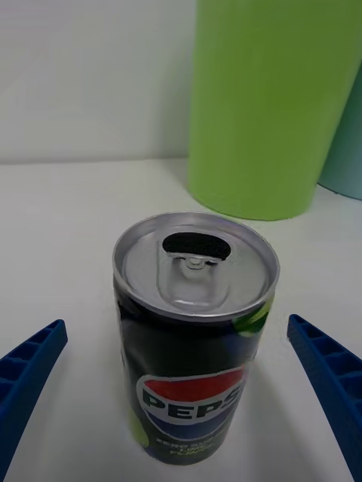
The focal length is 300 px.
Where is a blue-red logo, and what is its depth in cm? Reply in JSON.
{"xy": [192, 388], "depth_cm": 9.3}
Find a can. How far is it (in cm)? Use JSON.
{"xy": [188, 361], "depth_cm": 8.5}
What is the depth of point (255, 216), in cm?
30.6
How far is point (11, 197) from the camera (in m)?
0.335
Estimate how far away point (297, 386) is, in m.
0.162
